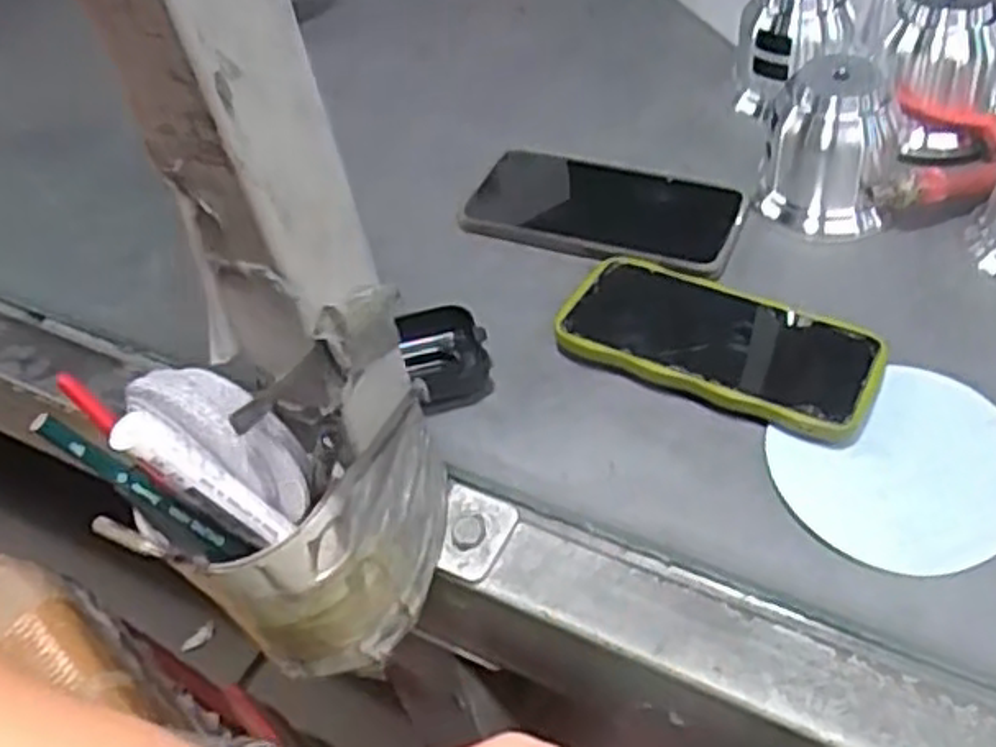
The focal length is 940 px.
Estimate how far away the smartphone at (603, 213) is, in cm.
56.9
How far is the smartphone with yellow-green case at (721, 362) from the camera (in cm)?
48.5
